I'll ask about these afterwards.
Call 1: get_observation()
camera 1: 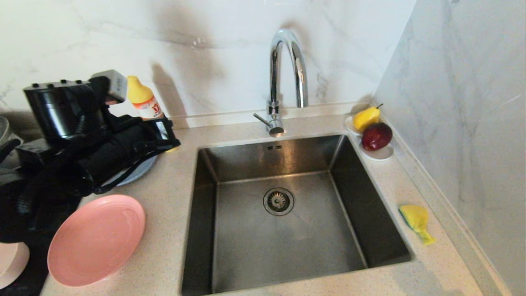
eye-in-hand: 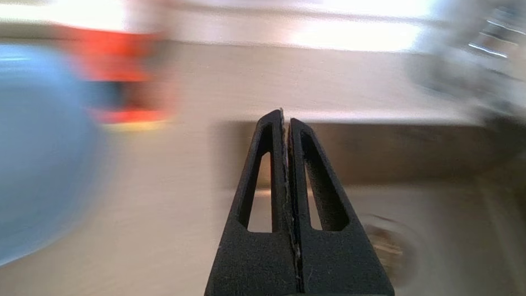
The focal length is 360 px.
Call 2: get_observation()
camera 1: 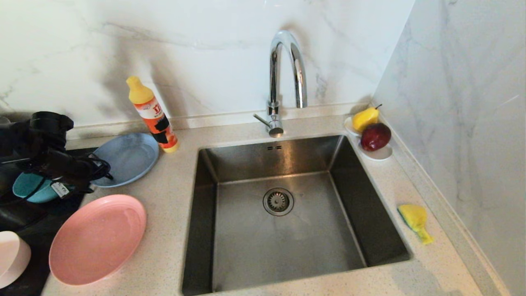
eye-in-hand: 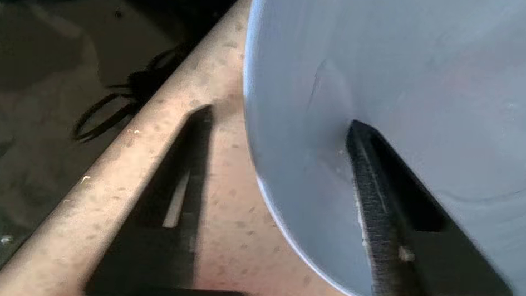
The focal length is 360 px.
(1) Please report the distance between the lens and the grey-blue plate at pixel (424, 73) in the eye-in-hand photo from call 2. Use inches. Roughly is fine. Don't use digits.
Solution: five inches
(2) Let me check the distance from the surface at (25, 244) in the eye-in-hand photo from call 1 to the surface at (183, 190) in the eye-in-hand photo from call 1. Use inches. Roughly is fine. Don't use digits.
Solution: five inches
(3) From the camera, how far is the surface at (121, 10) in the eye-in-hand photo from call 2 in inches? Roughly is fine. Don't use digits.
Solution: four inches
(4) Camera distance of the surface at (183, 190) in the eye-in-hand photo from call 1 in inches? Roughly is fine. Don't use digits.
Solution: thirteen inches
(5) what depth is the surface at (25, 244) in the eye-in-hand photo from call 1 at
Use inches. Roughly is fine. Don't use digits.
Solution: eleven inches
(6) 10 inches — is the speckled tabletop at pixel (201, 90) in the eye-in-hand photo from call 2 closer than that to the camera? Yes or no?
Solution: yes
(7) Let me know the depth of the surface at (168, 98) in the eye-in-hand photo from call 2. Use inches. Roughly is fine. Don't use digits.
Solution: five inches
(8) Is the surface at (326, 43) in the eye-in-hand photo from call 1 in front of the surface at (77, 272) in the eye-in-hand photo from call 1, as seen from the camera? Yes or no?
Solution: no
